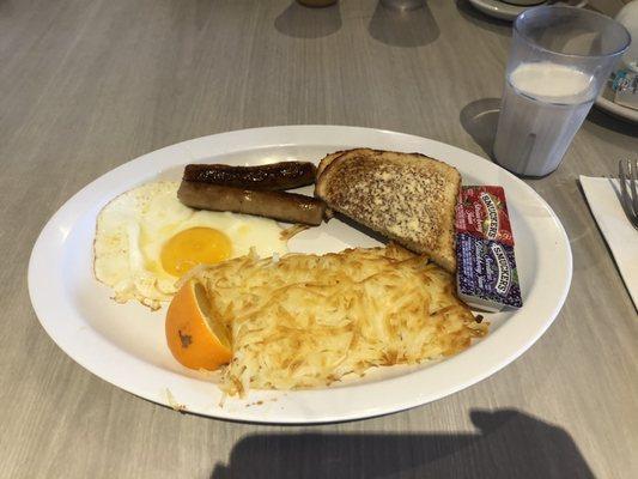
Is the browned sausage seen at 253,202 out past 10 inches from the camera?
yes
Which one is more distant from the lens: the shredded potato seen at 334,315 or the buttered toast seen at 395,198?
the buttered toast
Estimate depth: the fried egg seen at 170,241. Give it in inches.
15.4 inches
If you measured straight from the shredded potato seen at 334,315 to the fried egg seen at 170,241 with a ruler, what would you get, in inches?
4.9 inches
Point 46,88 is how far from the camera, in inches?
20.9 inches
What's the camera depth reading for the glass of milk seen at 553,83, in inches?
16.1 inches
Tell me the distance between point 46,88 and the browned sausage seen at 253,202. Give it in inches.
10.2 inches
